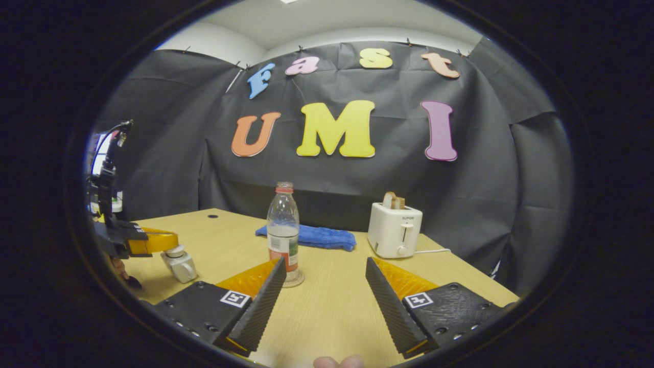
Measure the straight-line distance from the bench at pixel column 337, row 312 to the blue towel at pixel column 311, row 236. Approximately 35.7 cm.
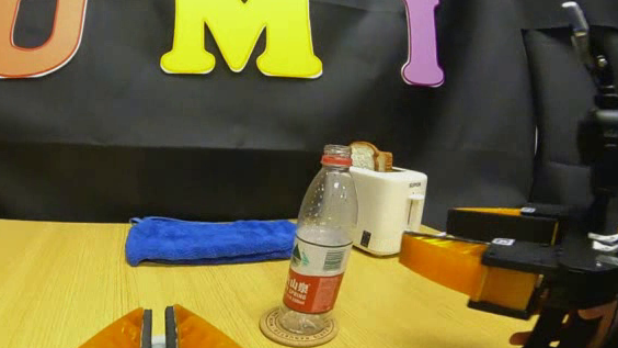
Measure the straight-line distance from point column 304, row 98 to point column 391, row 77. Approximately 23.9 cm.
